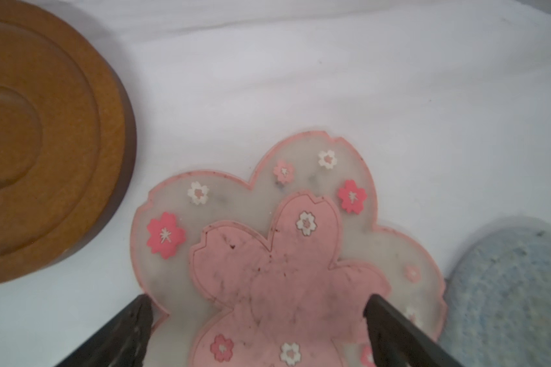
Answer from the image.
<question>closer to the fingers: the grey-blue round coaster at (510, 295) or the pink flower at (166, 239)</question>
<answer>Of the grey-blue round coaster and the pink flower at (166, 239), the one closer to the gripper's fingertips is the pink flower.</answer>
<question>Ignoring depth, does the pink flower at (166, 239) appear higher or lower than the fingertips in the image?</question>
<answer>The pink flower at (166, 239) is higher in the image.</answer>
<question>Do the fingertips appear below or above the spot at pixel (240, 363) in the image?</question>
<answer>In the image, the fingertips are above the spot at pixel (240, 363).</answer>
